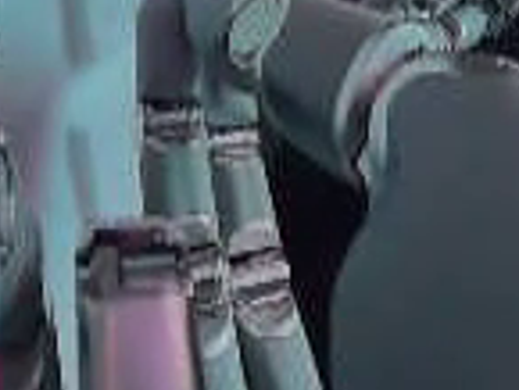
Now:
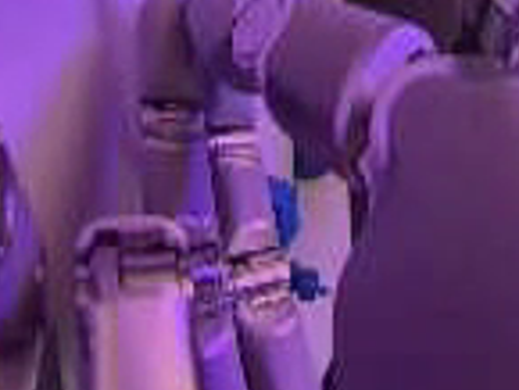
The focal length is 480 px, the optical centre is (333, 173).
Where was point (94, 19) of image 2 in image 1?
out of view
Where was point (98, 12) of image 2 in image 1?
out of view
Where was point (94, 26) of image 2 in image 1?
out of view
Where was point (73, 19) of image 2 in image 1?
out of view
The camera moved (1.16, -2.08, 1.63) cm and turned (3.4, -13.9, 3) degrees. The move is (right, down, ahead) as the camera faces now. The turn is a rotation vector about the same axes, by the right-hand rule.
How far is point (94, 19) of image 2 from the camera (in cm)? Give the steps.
In image 1: out of view, so can't triangulate
Estimated depth ≈ 11.7 cm
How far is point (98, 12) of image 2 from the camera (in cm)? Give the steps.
In image 1: out of view, so can't triangulate
Estimated depth ≈ 11.7 cm
